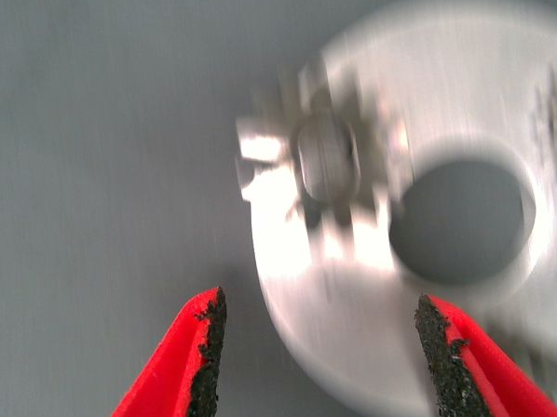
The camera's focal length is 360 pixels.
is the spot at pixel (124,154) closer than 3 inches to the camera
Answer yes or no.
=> no
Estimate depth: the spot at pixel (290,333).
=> 4.8 inches
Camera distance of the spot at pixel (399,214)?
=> 4.7 inches
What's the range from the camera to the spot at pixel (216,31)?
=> 4.5 inches
